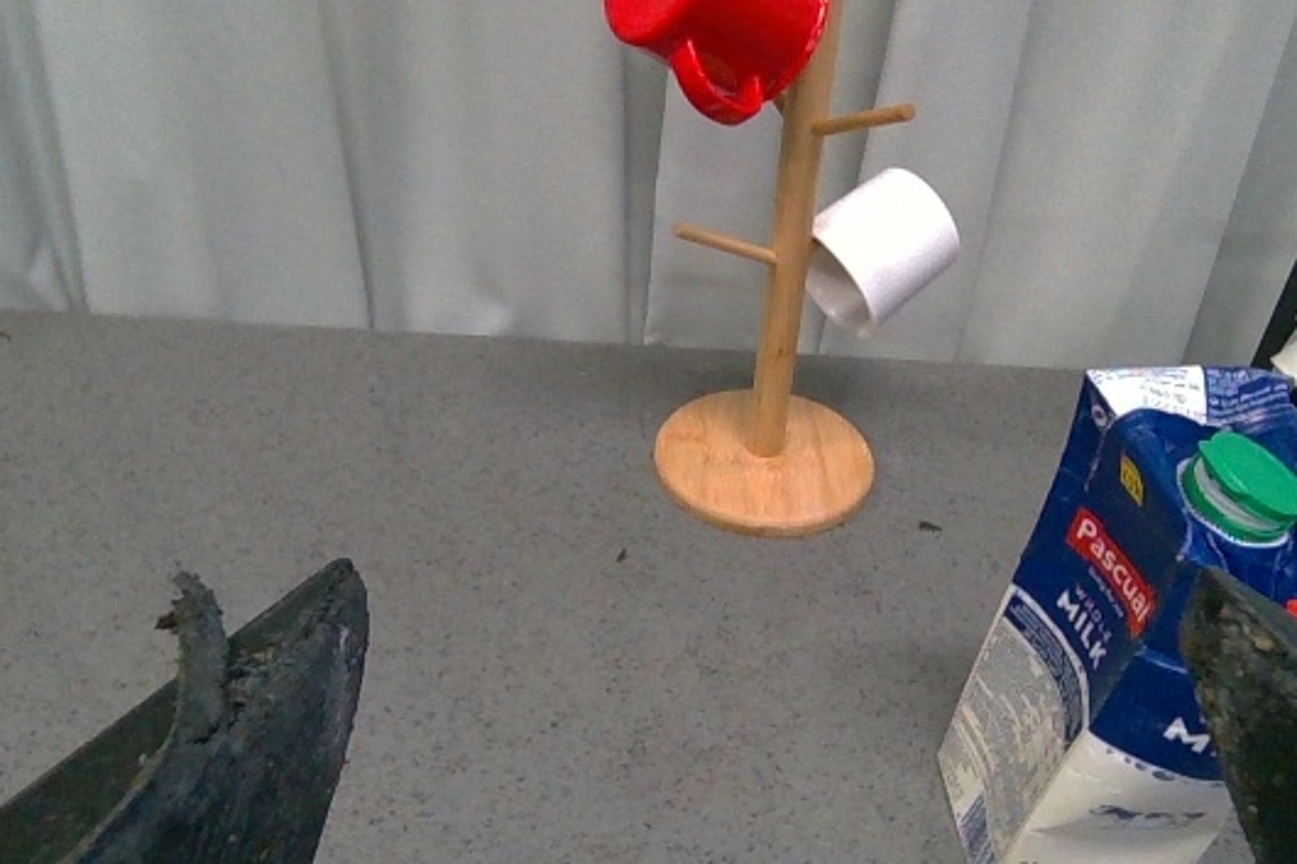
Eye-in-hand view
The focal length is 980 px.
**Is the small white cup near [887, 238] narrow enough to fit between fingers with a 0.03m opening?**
no

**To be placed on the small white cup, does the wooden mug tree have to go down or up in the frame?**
up

